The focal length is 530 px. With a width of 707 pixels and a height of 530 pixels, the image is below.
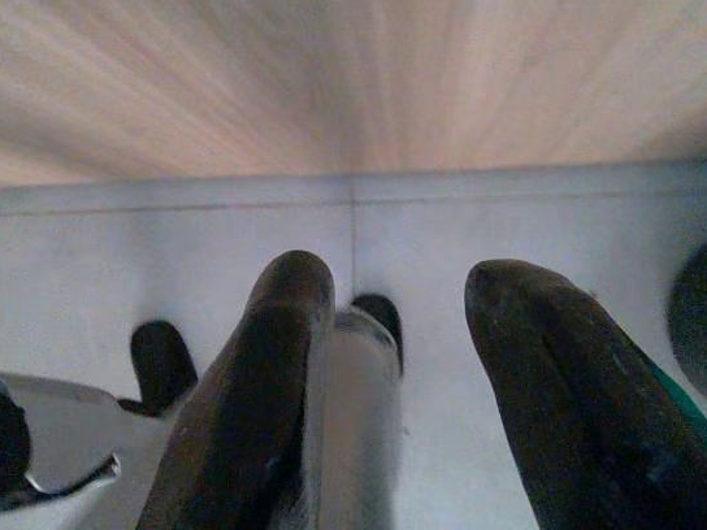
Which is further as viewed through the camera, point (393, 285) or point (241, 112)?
point (393, 285)

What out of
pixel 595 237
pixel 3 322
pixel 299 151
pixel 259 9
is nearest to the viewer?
pixel 259 9

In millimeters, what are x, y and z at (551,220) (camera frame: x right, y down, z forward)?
(218, -50, 582)

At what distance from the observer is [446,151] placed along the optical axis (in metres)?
0.48

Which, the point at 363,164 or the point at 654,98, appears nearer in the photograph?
the point at 654,98

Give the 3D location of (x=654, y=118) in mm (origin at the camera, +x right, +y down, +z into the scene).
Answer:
(222, -108, 388)

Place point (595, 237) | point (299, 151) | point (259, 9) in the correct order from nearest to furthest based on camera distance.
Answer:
point (259, 9)
point (299, 151)
point (595, 237)

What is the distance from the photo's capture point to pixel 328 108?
35.4 centimetres

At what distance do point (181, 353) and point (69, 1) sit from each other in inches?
19.14

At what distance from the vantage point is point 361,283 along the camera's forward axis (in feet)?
2.00

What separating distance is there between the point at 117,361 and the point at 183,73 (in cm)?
47.3

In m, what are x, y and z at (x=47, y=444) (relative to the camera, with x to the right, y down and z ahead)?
(-0.220, 0.129, 0.373)

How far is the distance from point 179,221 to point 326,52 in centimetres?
43.1

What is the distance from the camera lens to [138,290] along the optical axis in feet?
2.12

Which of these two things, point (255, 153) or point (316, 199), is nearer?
point (255, 153)

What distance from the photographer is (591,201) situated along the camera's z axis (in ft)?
1.89

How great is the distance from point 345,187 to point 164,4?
40.6 centimetres

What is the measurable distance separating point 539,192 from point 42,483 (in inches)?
20.92

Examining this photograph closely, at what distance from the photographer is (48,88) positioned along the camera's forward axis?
0.31 meters

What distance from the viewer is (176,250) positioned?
63.9 centimetres

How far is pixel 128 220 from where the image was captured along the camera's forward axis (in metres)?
0.65

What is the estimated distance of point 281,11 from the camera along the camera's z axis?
0.22 m

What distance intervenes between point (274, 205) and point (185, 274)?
0.14 m
